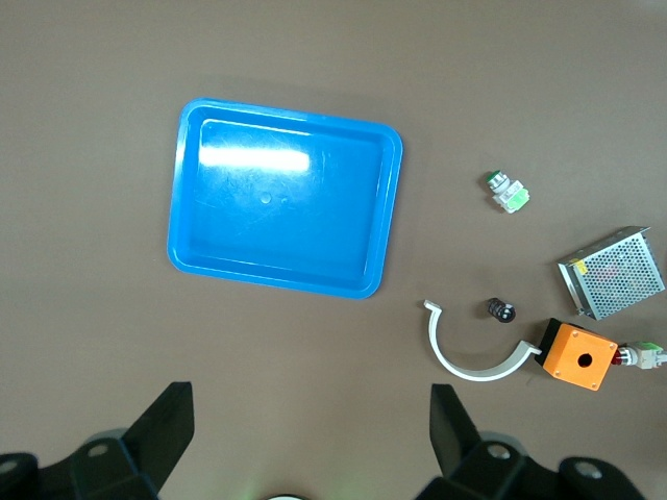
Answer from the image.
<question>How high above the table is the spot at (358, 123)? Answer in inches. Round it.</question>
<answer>about 1 inch</answer>
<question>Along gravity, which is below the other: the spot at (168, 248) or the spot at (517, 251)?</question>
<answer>the spot at (517, 251)</answer>
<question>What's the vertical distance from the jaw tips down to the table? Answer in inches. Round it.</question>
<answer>about 19 inches</answer>
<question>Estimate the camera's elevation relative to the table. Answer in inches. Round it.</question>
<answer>about 25 inches</answer>
